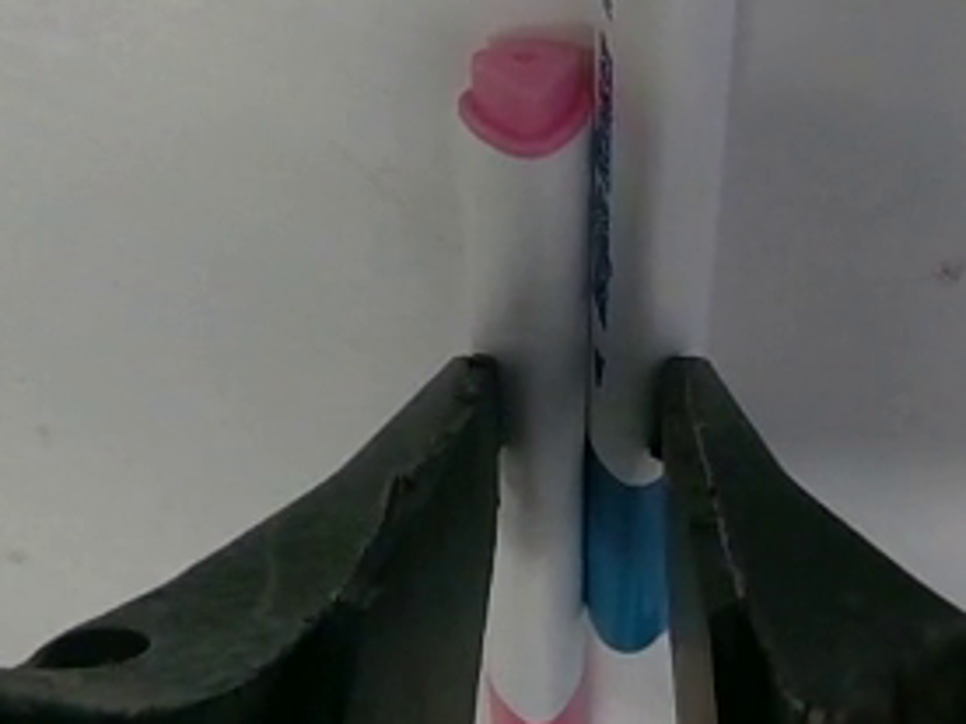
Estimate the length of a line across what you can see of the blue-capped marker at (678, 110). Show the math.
Physical size ≈ 1.3 cm
Endpoints: (598, 106), (727, 114)
Apparent size = sqrt((727 - 598)^2 + (114 - 106)^2) = 129 px
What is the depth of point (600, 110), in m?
0.135
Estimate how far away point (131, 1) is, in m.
0.128
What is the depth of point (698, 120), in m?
0.134
